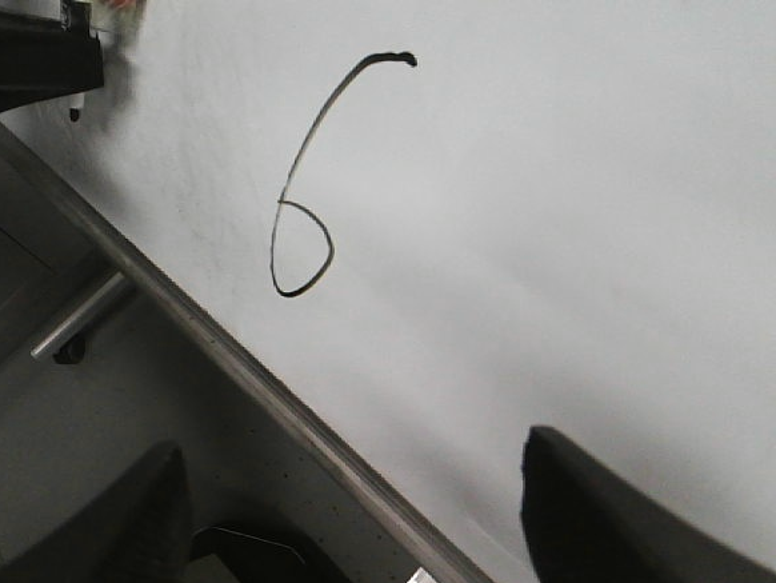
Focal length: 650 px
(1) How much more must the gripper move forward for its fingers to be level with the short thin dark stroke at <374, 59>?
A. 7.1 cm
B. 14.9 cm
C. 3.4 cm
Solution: B.
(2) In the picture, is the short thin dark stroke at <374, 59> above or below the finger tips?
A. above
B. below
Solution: A.
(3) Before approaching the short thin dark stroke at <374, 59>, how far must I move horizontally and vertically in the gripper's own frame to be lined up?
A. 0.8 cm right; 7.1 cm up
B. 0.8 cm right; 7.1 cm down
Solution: A.
